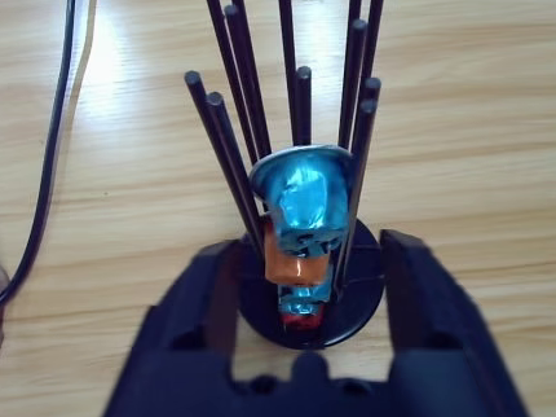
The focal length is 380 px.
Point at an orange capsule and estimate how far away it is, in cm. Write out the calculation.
Location: (285, 268)
Edges: (264, 248), (323, 281)
Span in pixels = √((323 - 264)² + (281 - 248)²) = 68 px
Real span ≈ 2.6 cm
Distance from the camera = focal length × real span / span in pixels = 380 × 2.6 / 68 = 14.5 cm
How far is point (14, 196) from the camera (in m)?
0.30
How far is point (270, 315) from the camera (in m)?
0.26
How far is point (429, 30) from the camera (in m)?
0.36
